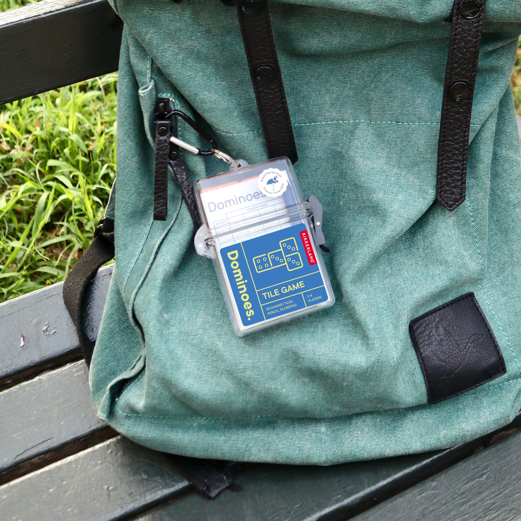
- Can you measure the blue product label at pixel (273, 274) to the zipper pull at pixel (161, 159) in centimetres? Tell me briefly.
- approx 10.8 cm
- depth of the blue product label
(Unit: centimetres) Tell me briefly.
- Close to 59.0 cm.
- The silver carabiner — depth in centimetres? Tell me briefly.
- 59.1 cm or so.
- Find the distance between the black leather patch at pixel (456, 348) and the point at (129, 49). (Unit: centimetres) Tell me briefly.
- Approximately 30.4 cm.
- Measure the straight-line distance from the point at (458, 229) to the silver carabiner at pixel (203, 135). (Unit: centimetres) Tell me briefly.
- Somewhere around 18.8 cm.
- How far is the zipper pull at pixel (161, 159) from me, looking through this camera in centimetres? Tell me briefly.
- Roughly 58.1 cm from the viewpoint.
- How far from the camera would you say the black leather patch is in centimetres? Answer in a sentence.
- The black leather patch sits about 61.7 cm away.
